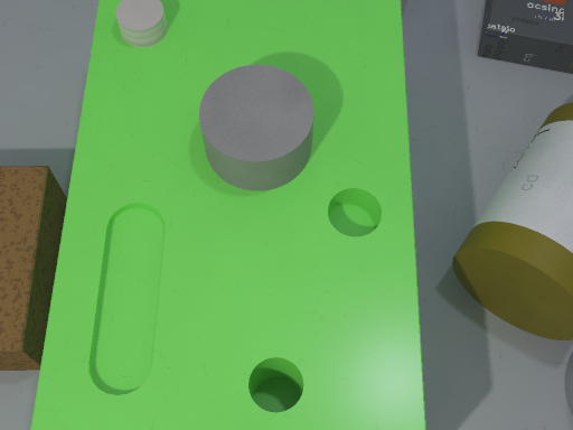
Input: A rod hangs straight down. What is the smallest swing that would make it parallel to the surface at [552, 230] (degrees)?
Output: 84
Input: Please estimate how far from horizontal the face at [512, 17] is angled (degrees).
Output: 0
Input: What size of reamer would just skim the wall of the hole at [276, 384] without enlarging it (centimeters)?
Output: 2.0
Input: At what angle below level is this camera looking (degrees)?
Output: 65
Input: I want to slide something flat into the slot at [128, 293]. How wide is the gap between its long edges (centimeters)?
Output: 2.4
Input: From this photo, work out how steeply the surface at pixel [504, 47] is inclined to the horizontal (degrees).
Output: 90
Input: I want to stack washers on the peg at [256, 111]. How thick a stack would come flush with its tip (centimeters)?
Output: 2.4
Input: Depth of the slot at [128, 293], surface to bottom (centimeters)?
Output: 0.4
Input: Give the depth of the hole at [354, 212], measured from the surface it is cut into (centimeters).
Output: 1.3
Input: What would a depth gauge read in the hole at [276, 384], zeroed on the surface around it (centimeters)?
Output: 3.1
